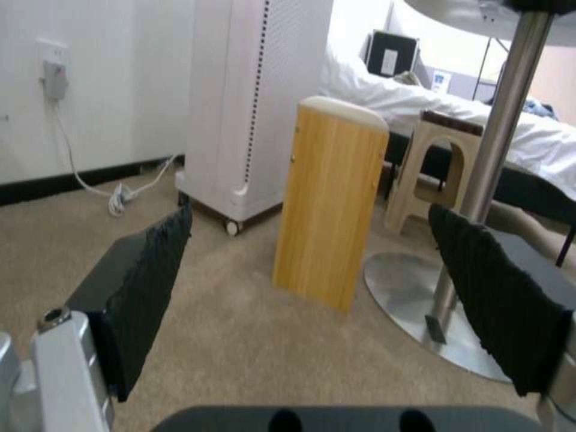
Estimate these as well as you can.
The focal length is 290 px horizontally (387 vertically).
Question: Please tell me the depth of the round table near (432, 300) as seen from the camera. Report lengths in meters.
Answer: 0.965 m.

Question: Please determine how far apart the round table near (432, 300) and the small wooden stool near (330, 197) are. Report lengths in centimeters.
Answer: 48.2 cm.

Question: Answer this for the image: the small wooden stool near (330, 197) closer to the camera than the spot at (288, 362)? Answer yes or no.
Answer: No.

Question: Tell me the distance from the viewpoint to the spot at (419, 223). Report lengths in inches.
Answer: 65.0 in.

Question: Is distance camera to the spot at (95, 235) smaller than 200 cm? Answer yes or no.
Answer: Yes.

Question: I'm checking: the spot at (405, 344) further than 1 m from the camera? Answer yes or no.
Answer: No.

